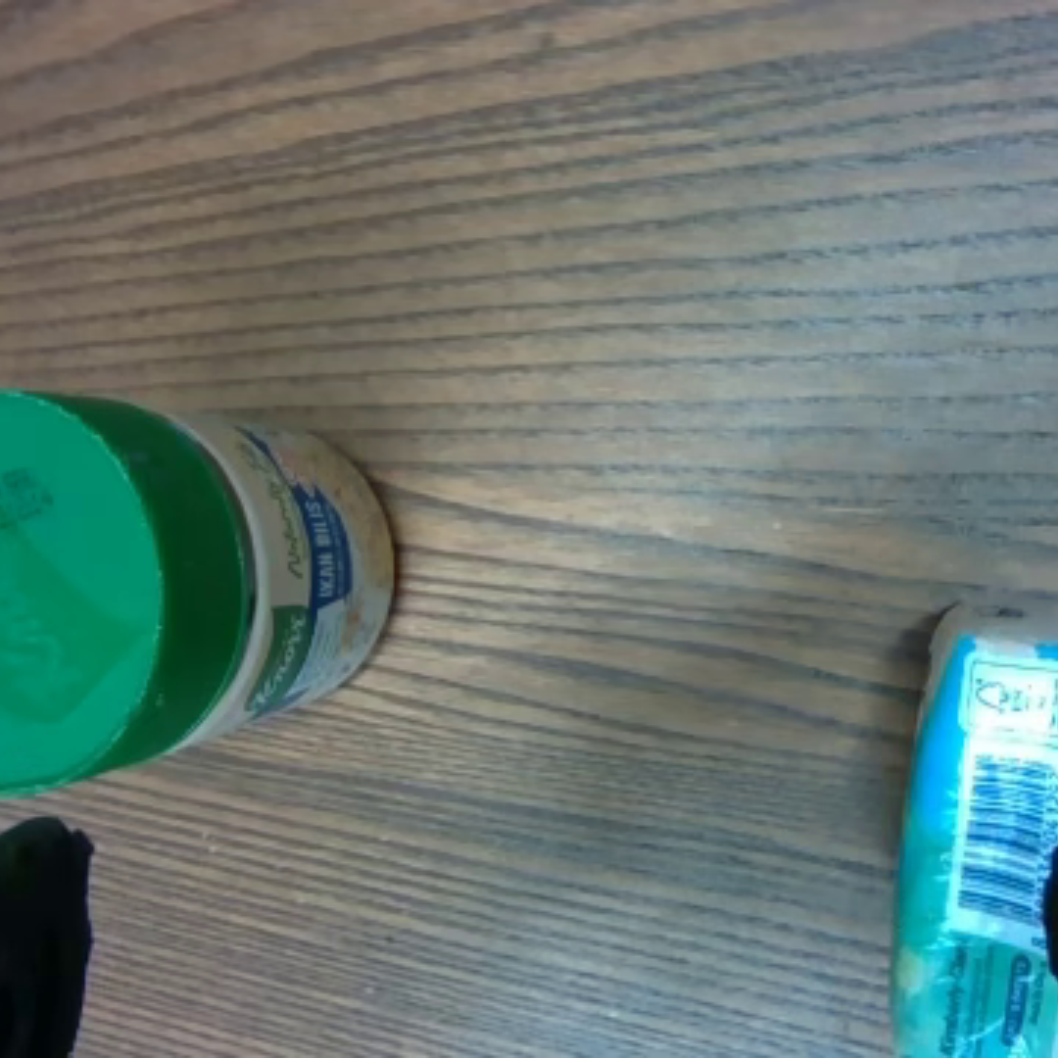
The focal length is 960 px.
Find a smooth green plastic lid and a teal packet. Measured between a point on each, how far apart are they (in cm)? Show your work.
Smooth green plastic lid: at (42, 545), depth ≈ 14.9 cm
Teal packet: at (1021, 745), depth ≈ 14.5 cm
Difference across the image ≈ 15.5 cm
Depth difference = 14.9 - 14.5 = 0.4 cm
Straight-line distance = sqrt(difference across the image^2 + depth difference^2) = sqrt(15.5^2 + 0.4^2) = 15.5 cm
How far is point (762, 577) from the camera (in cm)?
20.5
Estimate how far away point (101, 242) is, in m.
0.244
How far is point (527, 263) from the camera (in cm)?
21.7
